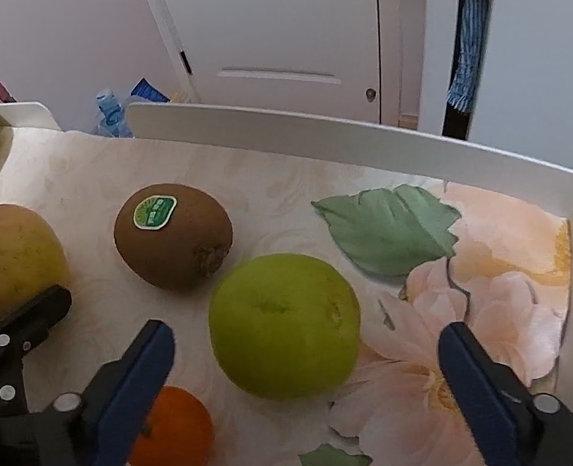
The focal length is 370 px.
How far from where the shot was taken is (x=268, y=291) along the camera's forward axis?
10.8cm

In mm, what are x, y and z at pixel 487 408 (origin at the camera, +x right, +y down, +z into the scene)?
(47, 42, 70)

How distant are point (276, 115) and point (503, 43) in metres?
0.133

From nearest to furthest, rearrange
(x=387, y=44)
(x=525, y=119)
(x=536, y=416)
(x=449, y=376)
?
(x=536, y=416) < (x=449, y=376) < (x=525, y=119) < (x=387, y=44)

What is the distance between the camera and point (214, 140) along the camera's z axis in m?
0.206

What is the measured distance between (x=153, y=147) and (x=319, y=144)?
0.380ft

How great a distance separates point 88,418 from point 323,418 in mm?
90

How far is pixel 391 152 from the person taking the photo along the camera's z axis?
0.160m

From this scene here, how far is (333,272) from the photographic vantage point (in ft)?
0.388

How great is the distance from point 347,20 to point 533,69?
36.69 inches

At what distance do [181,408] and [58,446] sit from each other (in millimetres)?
65

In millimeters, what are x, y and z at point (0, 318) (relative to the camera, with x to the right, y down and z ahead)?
(-135, 40, 130)

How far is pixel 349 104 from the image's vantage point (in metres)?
1.209

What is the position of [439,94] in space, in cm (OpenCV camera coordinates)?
(9.6, -8.8, 20.6)

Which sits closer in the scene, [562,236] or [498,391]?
[498,391]

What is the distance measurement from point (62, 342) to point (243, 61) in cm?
124.3

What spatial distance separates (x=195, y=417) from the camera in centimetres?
11.6

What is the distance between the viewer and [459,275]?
145 millimetres

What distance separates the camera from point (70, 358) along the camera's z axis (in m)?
0.158

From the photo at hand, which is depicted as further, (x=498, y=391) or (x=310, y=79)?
(x=310, y=79)

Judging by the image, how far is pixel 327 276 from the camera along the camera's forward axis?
11.5cm

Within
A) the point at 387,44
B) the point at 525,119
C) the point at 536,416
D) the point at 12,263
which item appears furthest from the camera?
the point at 387,44

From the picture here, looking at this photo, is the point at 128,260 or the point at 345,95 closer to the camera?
the point at 128,260
